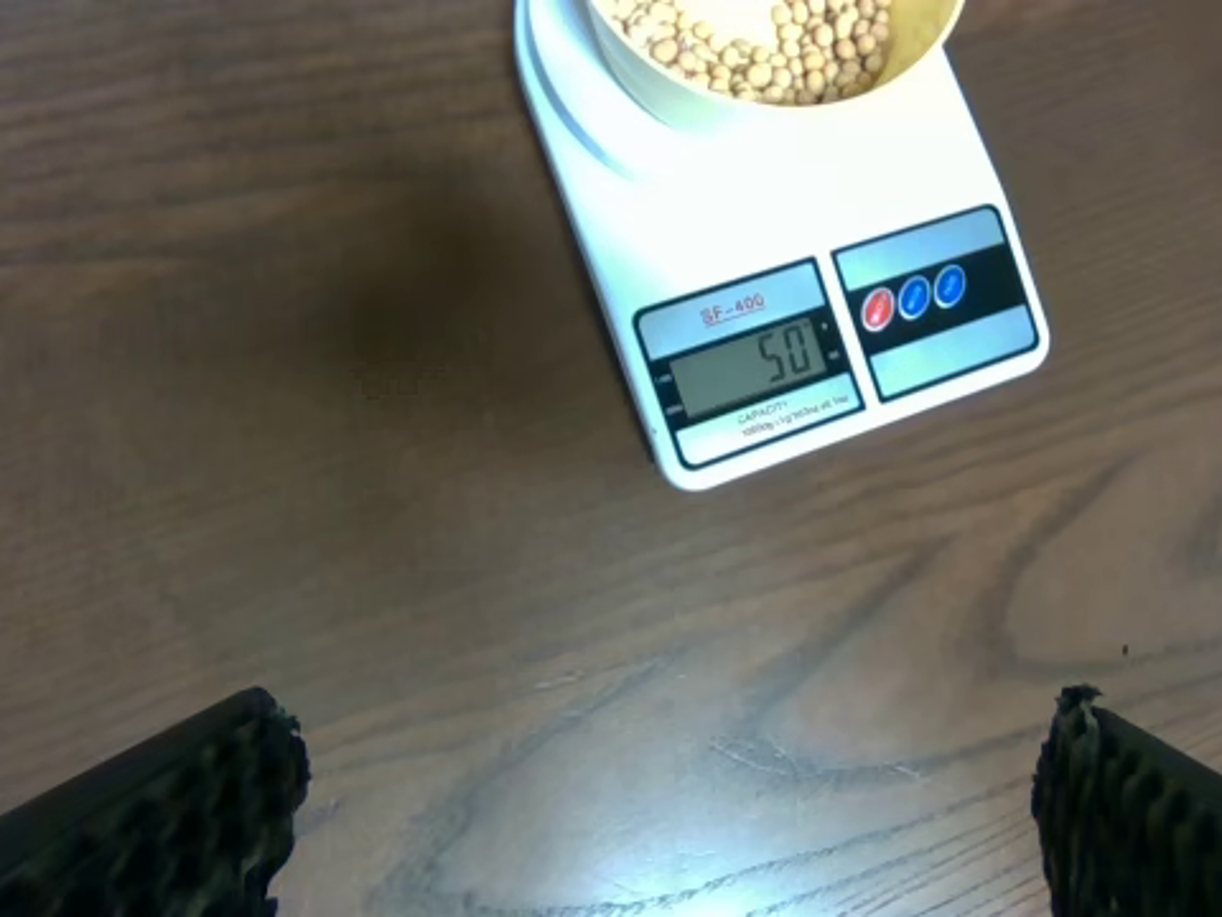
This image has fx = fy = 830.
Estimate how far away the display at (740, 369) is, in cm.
28.8
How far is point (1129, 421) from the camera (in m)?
0.32
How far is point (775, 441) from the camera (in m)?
0.28
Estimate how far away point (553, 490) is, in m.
0.28
